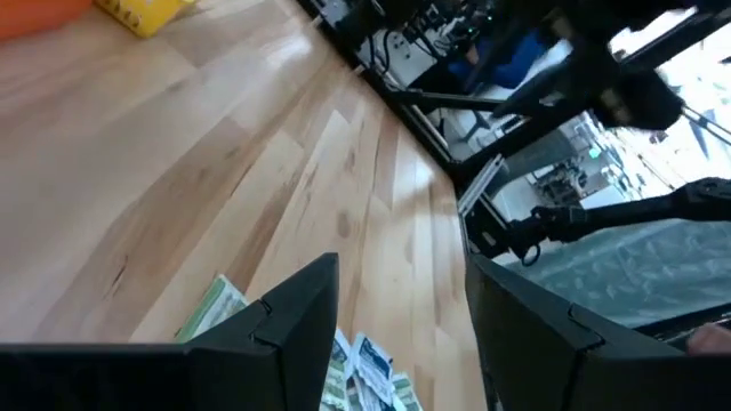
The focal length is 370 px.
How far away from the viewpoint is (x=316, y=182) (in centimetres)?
38.9

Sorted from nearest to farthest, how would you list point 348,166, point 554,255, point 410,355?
1. point 410,355
2. point 348,166
3. point 554,255

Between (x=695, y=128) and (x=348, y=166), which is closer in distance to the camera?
(x=348, y=166)

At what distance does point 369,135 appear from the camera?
57.4 centimetres

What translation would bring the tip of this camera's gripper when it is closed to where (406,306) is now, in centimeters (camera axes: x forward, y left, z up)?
(28.8, -3.1, -8.6)

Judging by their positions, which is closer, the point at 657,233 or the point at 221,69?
the point at 221,69

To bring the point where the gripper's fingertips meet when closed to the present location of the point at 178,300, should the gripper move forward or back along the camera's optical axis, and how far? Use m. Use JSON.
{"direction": "forward", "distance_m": 0.101}

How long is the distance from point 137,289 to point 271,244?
107mm

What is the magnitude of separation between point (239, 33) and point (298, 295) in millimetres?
433

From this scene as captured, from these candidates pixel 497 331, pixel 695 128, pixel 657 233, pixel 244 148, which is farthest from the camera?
pixel 695 128

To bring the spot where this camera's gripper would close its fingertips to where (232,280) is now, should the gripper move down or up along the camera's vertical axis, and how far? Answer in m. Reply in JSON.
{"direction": "down", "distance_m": 0.028}

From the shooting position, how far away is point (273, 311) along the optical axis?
2.72 inches

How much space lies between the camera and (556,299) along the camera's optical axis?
2.92 inches

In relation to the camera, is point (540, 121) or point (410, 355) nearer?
point (410, 355)

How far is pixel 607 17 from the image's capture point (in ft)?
0.807

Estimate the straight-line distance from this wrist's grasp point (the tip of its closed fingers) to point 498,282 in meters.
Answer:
0.033

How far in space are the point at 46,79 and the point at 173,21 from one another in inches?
6.17

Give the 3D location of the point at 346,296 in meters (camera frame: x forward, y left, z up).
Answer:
(0.331, 0.019, -0.078)

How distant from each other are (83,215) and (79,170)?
29mm

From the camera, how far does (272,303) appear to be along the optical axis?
0.237ft

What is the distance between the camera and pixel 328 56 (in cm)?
61.7

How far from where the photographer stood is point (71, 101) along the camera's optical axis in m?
0.223

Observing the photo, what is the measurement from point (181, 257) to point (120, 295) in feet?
0.137

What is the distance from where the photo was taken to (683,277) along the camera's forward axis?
1.861m

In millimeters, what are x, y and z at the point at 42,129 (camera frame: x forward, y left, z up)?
(201, 179, 44)

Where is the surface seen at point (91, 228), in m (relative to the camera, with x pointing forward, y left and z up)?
(0.195, 0.147, -0.010)

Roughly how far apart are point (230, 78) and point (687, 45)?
690 millimetres
